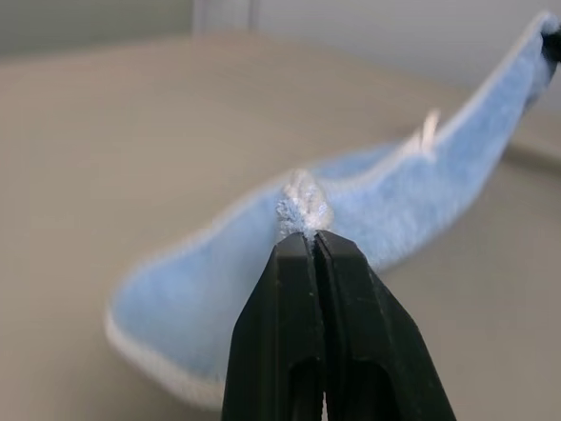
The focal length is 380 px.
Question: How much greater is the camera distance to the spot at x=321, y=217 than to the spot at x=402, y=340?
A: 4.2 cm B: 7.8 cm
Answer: A

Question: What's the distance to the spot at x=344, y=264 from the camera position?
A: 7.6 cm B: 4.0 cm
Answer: A

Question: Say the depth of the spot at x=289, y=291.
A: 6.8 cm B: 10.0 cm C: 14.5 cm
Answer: A

